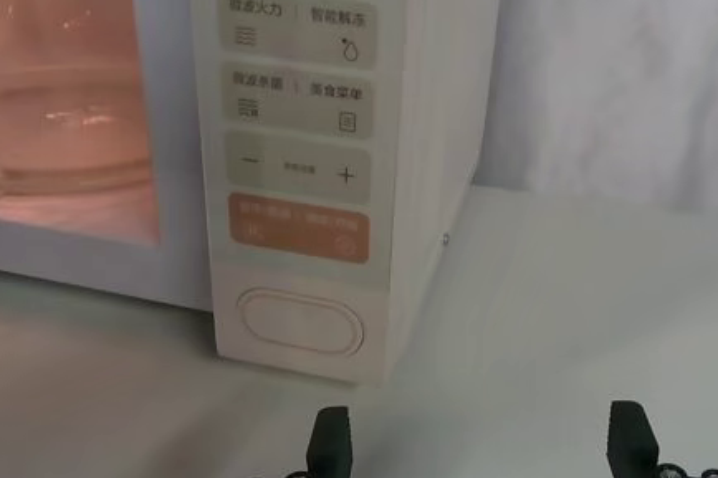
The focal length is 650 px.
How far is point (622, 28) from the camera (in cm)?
54.3
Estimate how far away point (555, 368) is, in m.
0.34
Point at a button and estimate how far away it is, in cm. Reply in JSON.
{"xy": [303, 321], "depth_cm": 27.8}
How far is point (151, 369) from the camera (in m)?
0.30
